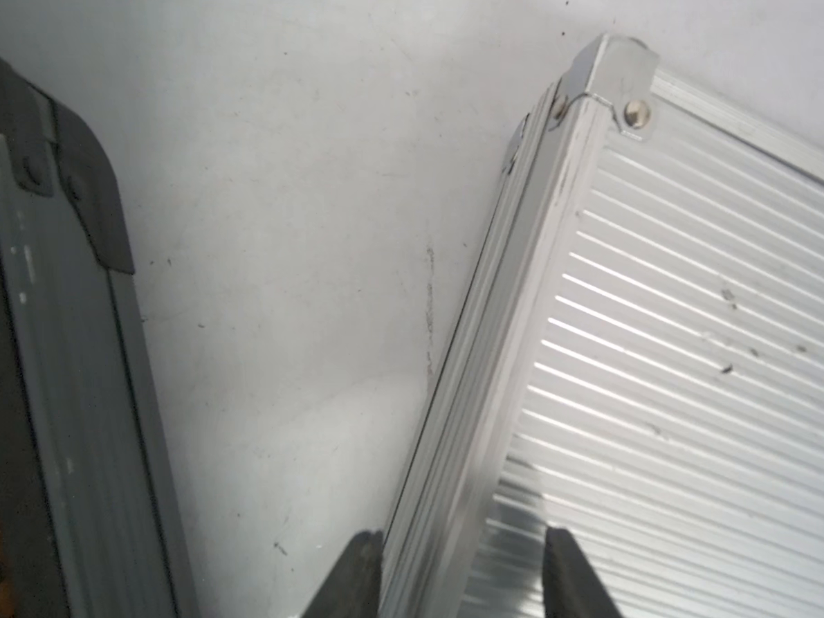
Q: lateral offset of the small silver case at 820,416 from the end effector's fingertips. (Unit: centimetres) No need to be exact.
9 cm to the right
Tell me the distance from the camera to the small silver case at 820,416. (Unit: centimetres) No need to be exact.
12 cm
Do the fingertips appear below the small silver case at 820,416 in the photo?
yes
